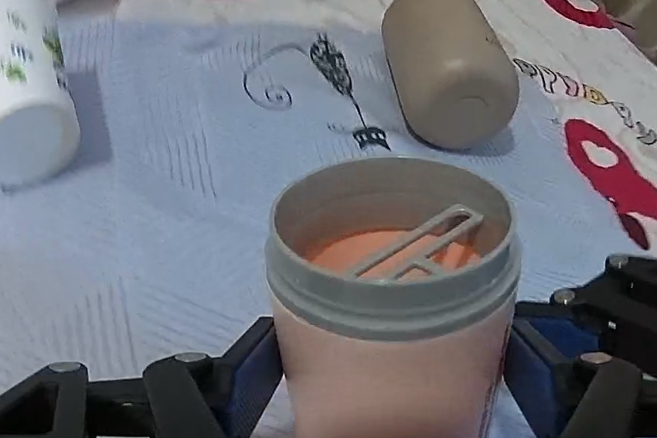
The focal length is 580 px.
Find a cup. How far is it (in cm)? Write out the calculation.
Position in the image: (391, 261)
Opposite edges: (274, 318), (511, 315)
Span in pixels = √((511 − 274)² + (318 − 315)²) = 237 px
True span ≈ 5.2 cm
Distance from the camera = focal length × true span / span in pixels = 580 × 5.2 / 237 = 12.7 cm
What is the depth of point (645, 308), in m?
0.167
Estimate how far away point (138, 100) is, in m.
0.302
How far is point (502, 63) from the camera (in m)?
0.343
